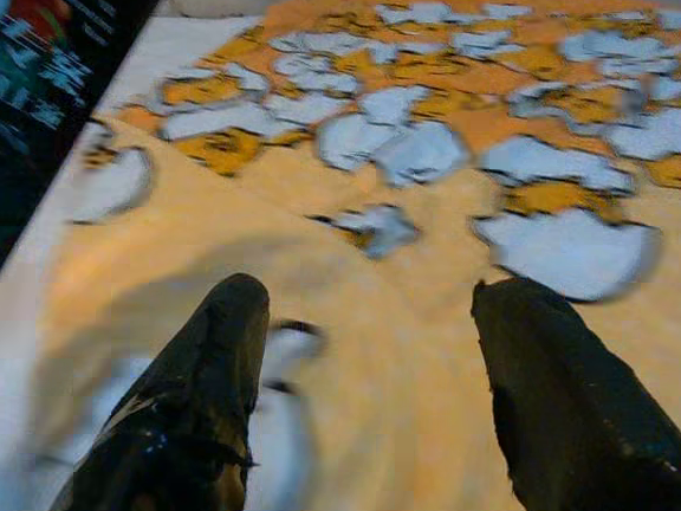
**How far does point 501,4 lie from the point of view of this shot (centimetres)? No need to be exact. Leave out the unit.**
105

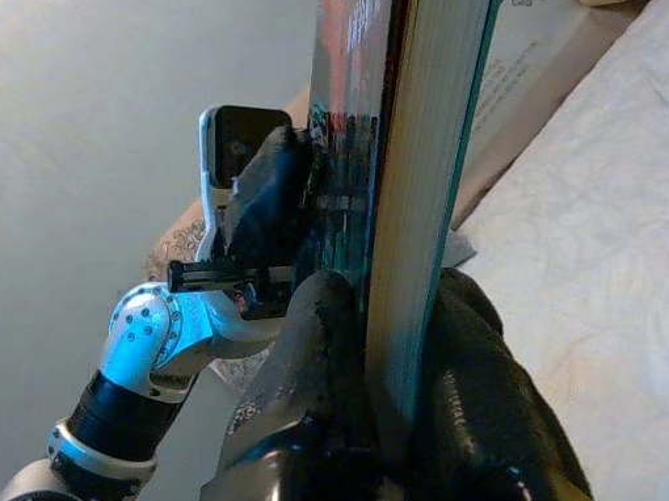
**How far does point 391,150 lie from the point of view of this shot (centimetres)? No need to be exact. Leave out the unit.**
6

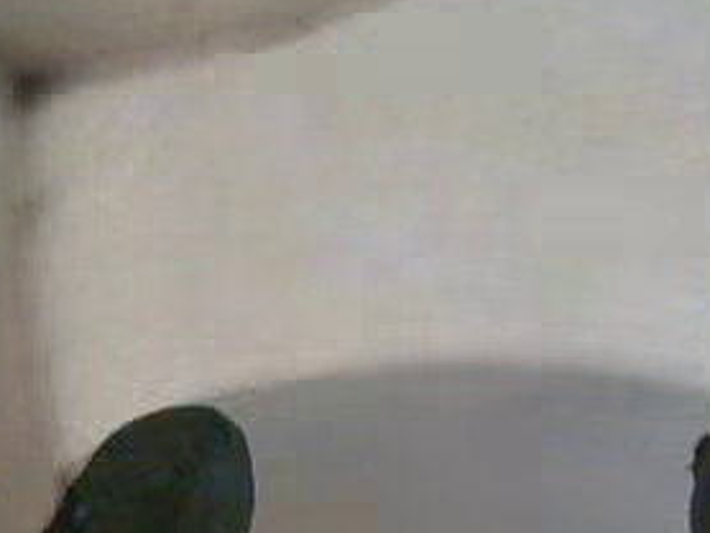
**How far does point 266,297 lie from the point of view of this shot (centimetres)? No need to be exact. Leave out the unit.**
61

